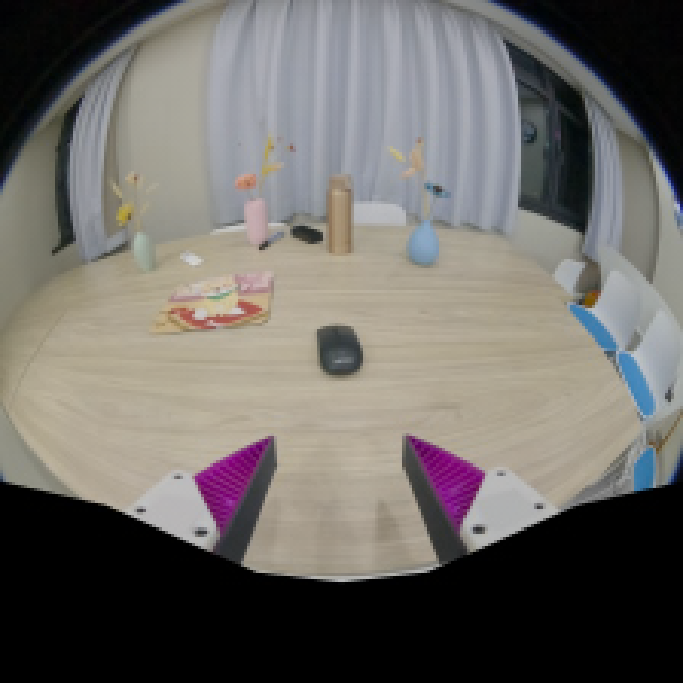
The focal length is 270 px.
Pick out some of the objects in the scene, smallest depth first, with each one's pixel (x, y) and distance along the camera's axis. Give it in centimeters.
1. black computer mouse: [339, 349], 35.6 cm
2. colorful picture book: [227, 300], 51.1 cm
3. brown bottle: [339, 196], 59.1 cm
4. light green vase: [144, 251], 59.8 cm
5. artificial flower: [245, 181], 60.3 cm
6. blue vase: [422, 245], 60.7 cm
7. pink vase: [257, 211], 68.0 cm
8. white chair: [364, 211], 124.0 cm

